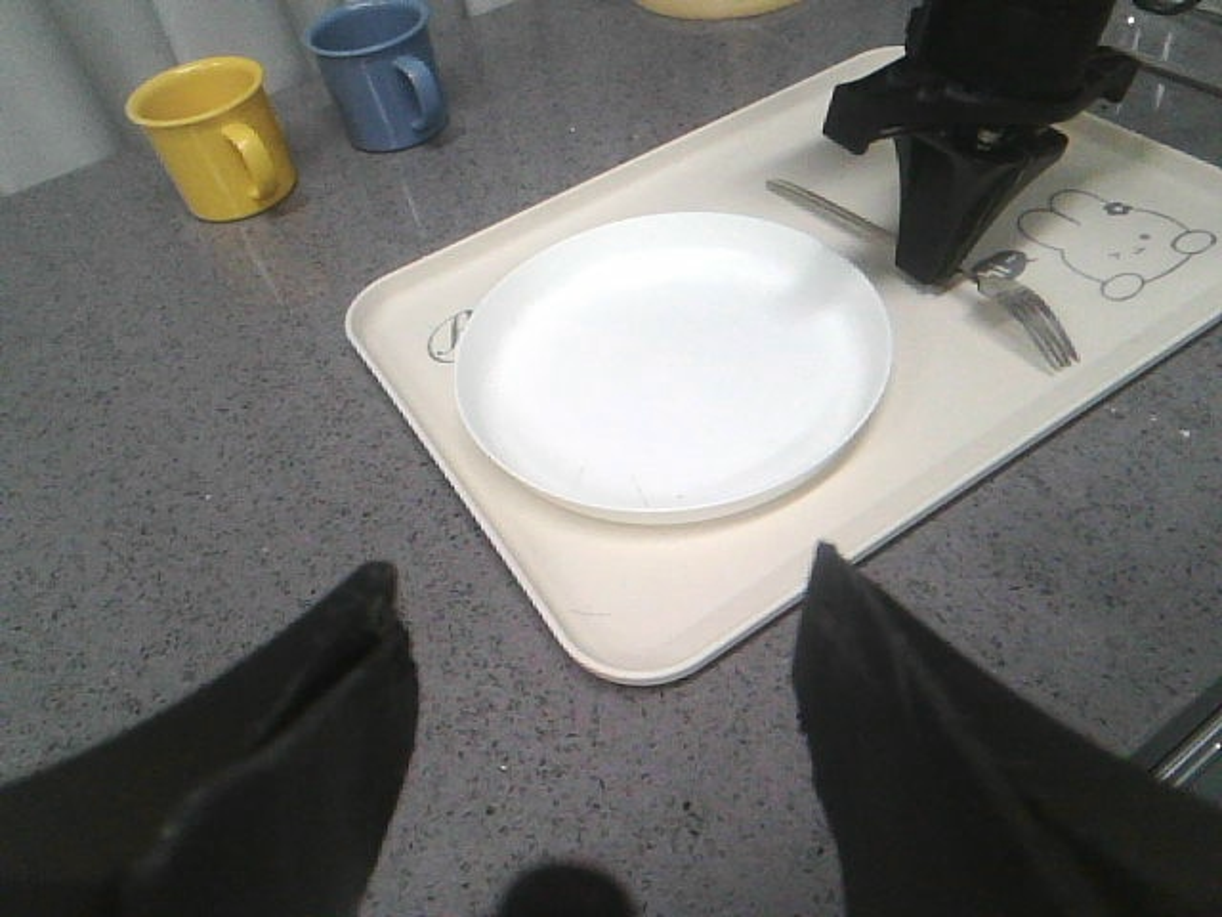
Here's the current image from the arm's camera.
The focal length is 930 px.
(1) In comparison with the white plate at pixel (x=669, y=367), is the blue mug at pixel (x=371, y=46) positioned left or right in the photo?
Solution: Left.
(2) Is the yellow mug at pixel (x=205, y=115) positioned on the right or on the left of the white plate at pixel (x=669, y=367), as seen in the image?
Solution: Left.
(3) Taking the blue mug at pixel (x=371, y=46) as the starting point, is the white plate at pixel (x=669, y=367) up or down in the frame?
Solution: Down.
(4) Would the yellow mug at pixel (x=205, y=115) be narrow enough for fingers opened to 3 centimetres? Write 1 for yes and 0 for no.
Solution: 0
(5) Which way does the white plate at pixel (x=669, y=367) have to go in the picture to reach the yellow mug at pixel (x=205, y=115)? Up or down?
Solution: Up.
